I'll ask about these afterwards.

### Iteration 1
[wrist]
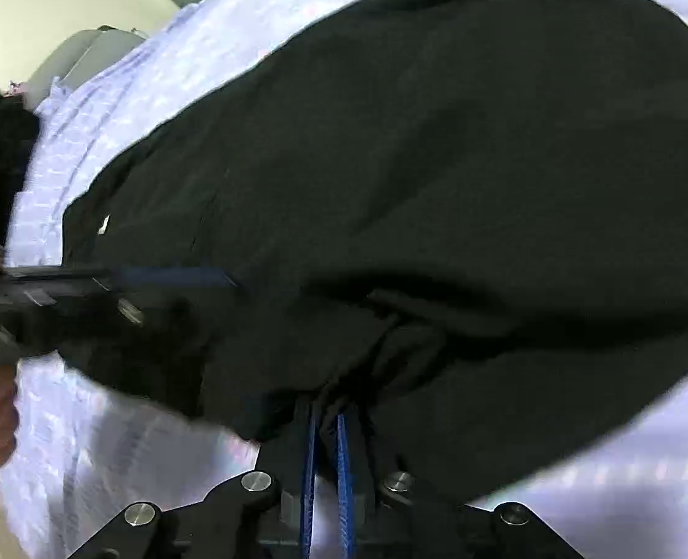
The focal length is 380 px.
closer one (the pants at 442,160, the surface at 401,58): the pants at 442,160

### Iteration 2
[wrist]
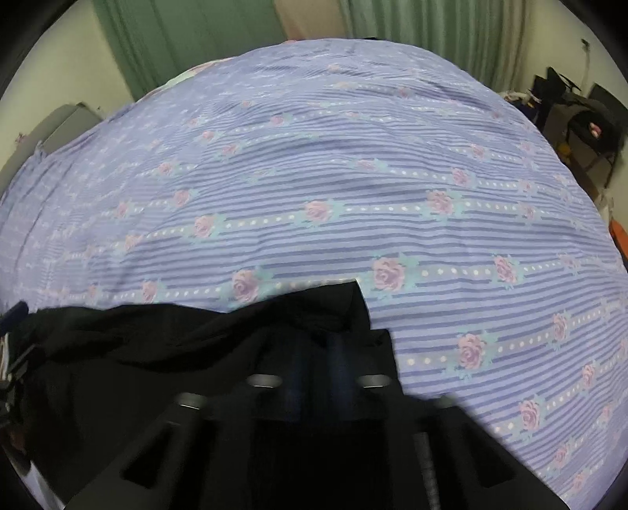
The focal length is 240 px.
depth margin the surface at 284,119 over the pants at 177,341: 0.11 meters

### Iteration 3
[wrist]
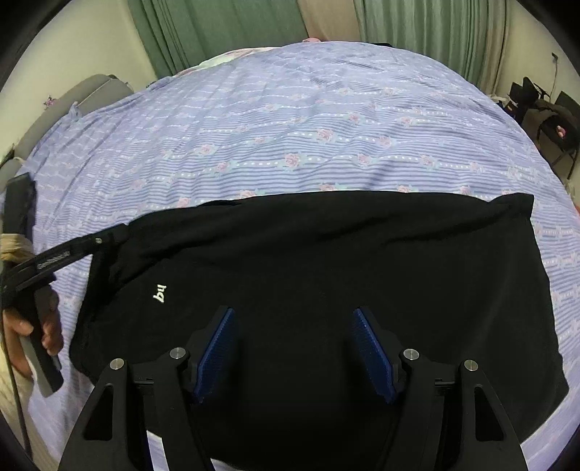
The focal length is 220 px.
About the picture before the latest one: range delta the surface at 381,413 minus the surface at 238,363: -0.06 meters
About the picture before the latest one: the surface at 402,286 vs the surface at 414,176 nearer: the surface at 402,286
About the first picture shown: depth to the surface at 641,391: 0.09 meters
